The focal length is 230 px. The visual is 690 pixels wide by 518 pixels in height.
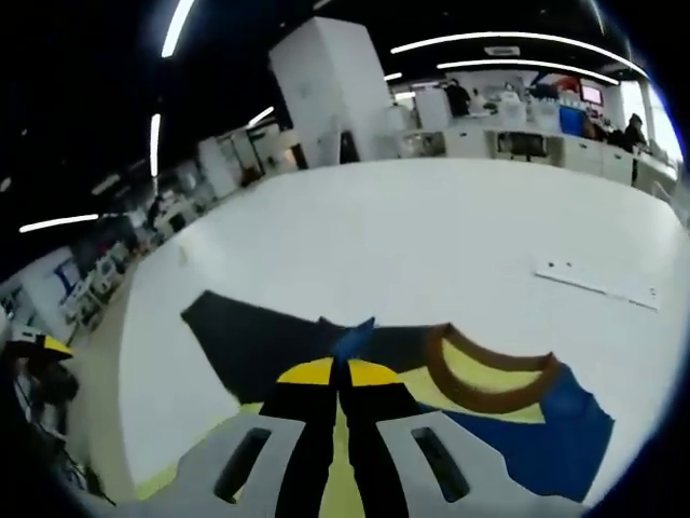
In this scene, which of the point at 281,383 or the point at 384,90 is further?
the point at 384,90

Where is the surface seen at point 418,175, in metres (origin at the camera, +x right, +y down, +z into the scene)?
(0.246, -0.265, 0.656)

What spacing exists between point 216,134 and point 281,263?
5593 mm

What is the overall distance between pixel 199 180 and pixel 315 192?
16.806ft

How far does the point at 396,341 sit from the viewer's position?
21.7cm

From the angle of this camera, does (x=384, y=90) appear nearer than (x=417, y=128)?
No

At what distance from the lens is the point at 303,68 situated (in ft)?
6.850

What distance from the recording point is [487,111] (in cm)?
322.6

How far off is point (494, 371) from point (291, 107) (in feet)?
11.222

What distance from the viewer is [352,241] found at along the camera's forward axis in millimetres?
427

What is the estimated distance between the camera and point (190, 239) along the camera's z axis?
931mm

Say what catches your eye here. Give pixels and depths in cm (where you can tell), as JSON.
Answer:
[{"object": "grey sleeve", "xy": [243, 334], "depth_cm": 29.3}, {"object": "thin white strip", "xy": [599, 283]}, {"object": "brown collar", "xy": [491, 378], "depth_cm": 14.7}]

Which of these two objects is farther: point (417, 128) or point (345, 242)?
point (417, 128)

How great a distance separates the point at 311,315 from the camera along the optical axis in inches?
11.48

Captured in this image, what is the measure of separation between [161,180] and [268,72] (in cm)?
339.9

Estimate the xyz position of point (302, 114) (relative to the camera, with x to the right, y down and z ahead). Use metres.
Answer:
(-0.513, -1.944, 2.600)

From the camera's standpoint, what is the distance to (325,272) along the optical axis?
1.200 ft

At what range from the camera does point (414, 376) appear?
17.9 centimetres
